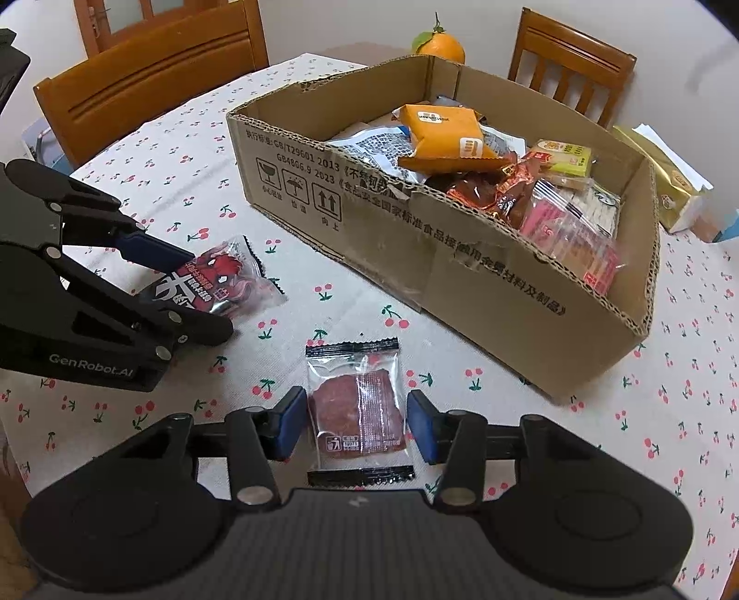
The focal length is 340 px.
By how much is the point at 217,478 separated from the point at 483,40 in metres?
1.33

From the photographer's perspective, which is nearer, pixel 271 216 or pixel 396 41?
pixel 271 216

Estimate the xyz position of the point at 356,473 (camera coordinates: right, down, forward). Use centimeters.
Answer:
(-0.1, 7.1, 14.5)

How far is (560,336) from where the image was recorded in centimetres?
12.9

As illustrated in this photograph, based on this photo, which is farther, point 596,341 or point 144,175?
point 144,175

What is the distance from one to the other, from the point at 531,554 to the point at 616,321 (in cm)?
10.2

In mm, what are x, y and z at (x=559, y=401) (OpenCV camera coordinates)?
(112, 47, 164)

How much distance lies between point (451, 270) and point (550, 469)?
4.09 inches

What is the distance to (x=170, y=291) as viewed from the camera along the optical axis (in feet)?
0.58

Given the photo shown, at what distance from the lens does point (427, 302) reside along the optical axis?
0.587ft

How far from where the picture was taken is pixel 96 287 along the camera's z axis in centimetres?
10.2

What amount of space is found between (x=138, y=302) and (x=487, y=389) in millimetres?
170

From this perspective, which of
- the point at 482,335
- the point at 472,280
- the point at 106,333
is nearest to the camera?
the point at 106,333

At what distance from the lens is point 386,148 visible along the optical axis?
0.757 feet

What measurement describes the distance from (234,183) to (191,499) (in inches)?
10.22

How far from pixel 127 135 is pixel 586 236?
1.877ft

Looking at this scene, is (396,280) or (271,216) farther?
(271,216)

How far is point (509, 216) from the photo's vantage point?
181 mm

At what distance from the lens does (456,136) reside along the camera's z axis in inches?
7.69

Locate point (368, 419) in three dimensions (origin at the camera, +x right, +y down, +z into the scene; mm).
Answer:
(5, 48, 156)

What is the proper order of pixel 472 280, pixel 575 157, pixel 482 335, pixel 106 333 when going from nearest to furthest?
pixel 106 333 → pixel 472 280 → pixel 482 335 → pixel 575 157

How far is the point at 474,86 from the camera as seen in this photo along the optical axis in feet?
0.92

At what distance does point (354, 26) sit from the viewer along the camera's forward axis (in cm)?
107.4
